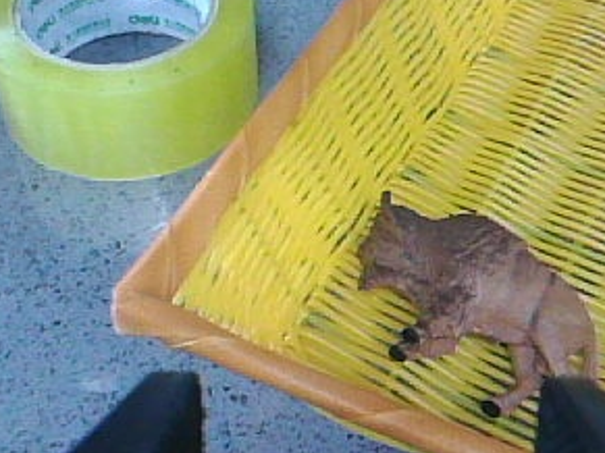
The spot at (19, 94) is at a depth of 39.6 centimetres.
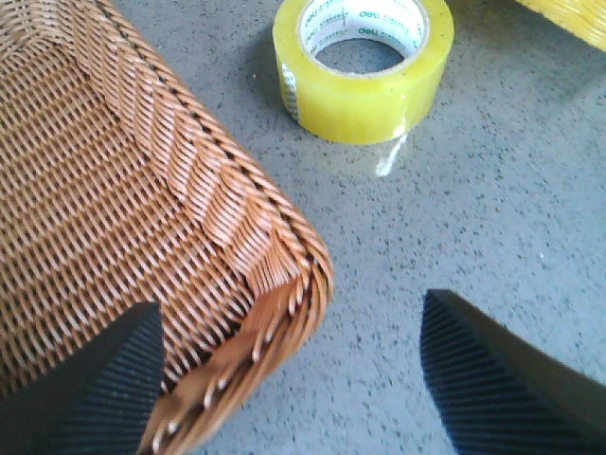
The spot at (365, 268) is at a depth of 27.1 centimetres.
